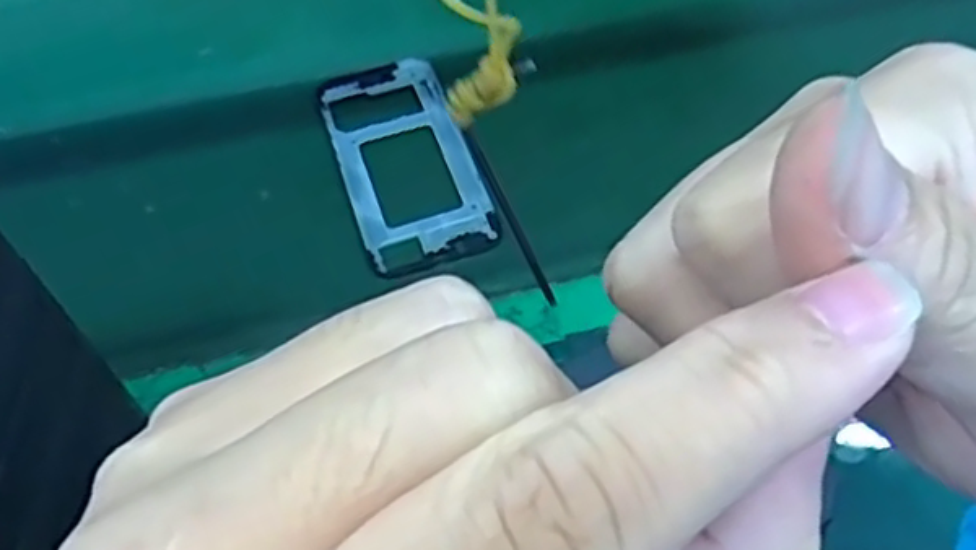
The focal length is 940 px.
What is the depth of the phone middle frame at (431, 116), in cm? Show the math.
Edges: (372, 68), (437, 263)
Actual span ≈ 12.2 cm
Span in pixels = √((437 - 372)² + (263 - 68)²) = 206 px
Depth = focal length × actual span / span in pixels = 940 × 12.2 / 206 = 55.7 cm
